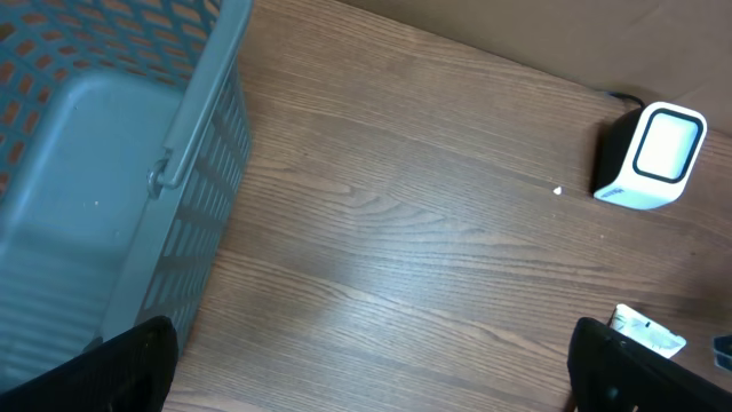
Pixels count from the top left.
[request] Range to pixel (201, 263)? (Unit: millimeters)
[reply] 378 mm
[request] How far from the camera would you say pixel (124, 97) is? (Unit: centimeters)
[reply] 46.9 cm
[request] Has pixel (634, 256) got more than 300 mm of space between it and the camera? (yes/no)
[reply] Yes
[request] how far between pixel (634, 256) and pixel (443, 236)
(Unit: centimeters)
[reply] 28.6 cm
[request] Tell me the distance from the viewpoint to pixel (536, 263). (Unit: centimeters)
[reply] 50.7 cm
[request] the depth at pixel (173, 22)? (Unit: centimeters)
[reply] 32.8 cm
